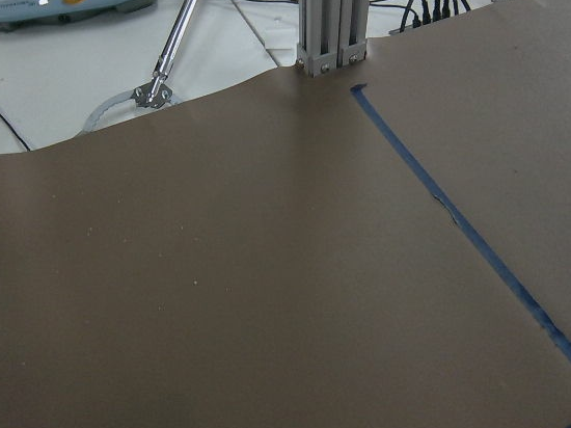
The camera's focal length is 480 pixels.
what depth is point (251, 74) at In this image, the depth of point (251, 74) is roughly 65.8 centimetres.
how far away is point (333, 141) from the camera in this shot The z-distance from the camera to point (333, 141) is 45.0 centimetres.
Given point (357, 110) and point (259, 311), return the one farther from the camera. Checking point (357, 110) against point (259, 311), the farther from the camera turns out to be point (357, 110).
